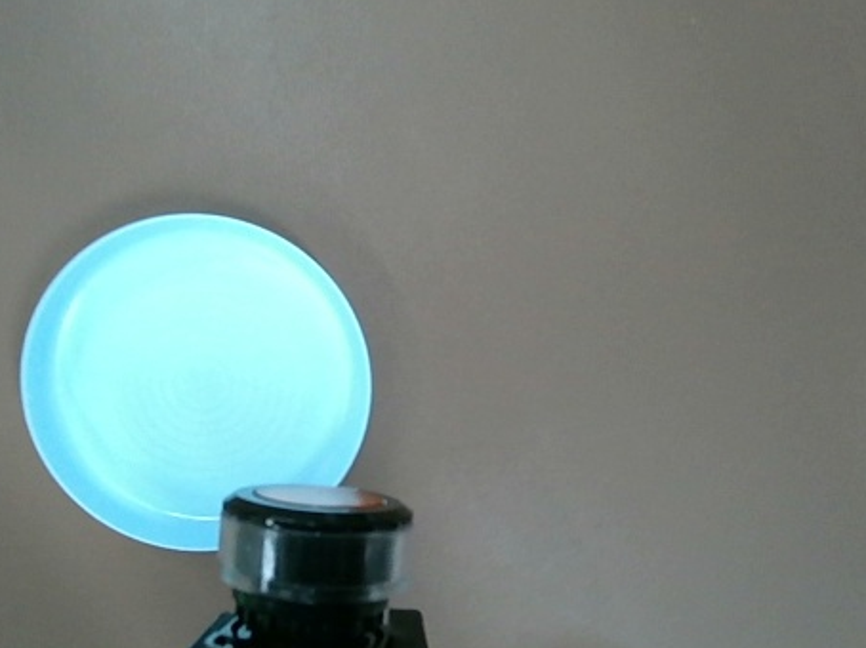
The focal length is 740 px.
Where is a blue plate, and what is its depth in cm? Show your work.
Pixel: (197, 361)
Edge pixels: (40, 455), (342, 295)
Size in the image = sqrt((342 - 40)^2 + (455 - 295)^2) = 342 px
Actual size ≈ 18.5 cm
Distance from the camera = focal length * actual size / size in the image = 740 * 18.5 / 342 = 40.0 cm
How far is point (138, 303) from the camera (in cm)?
40.1
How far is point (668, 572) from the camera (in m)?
0.473
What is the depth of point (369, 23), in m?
0.386
